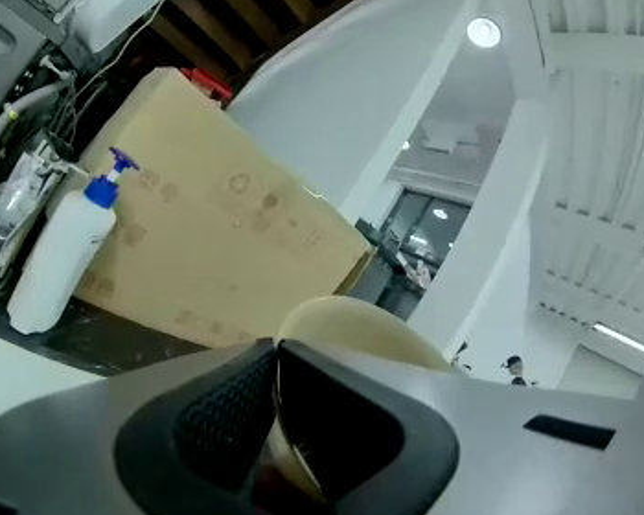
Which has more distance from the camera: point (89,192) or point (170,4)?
Point (170,4).
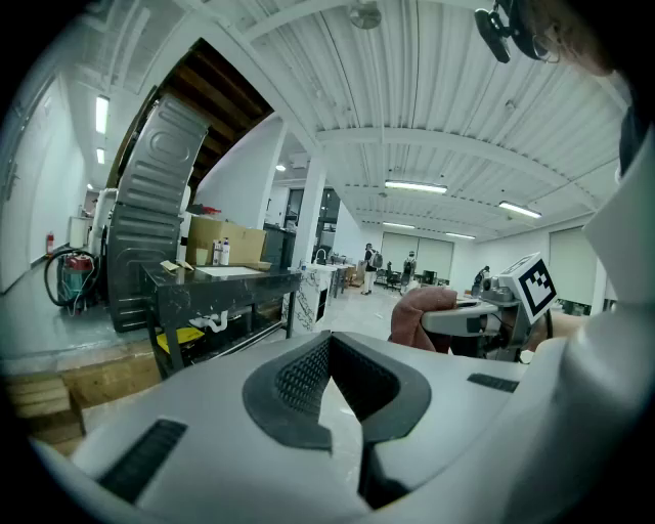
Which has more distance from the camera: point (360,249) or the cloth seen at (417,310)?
Point (360,249).
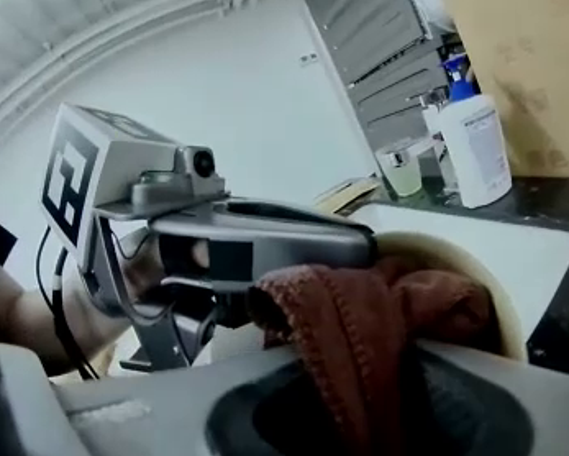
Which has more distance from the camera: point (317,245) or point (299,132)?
Point (299,132).
